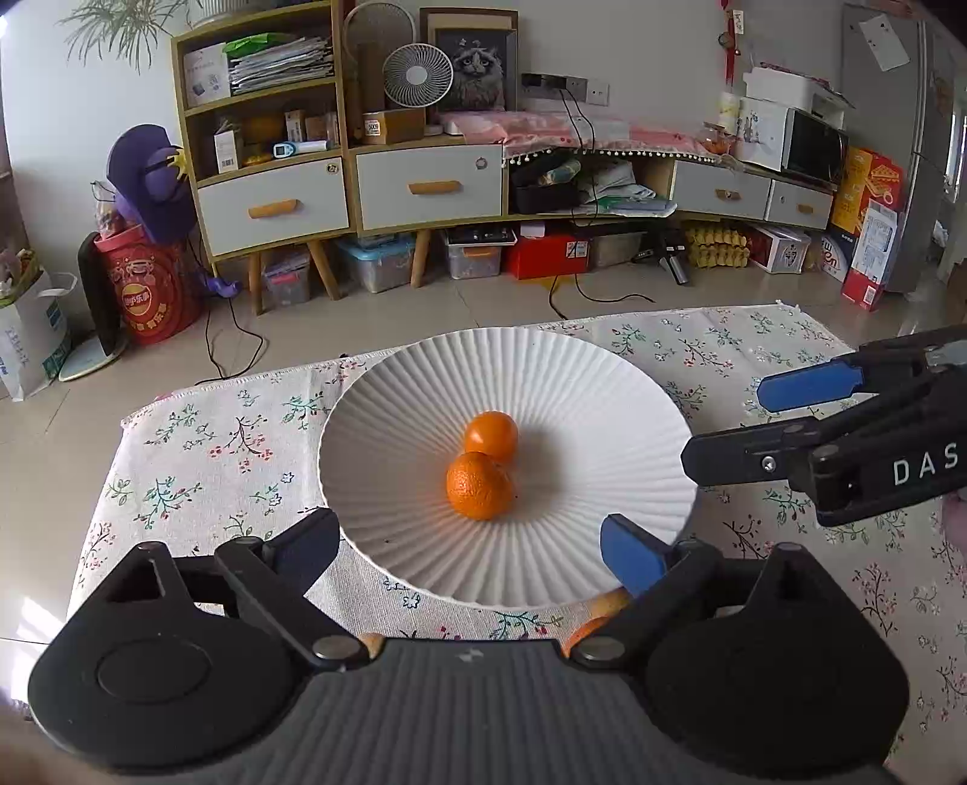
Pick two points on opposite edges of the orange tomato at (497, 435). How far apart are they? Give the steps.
Real size ≈ 3.0 cm
Opposite edges: (467, 426), (517, 442)
Size in pixels = √((517 - 467)² + (442 - 426)²) = 52 px
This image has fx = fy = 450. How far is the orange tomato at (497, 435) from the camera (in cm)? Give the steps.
Distance from the camera = focal length × real size / size in pixels = 450 × 3.0 / 52 = 26.0 cm
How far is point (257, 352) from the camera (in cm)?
97.9
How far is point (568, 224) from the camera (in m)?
1.19
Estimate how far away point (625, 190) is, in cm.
113.1
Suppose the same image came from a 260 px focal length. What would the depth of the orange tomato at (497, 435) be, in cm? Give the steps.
Distance from the camera = focal length × real size / size in pixels = 260 × 3.0 / 52 = 15.0 cm
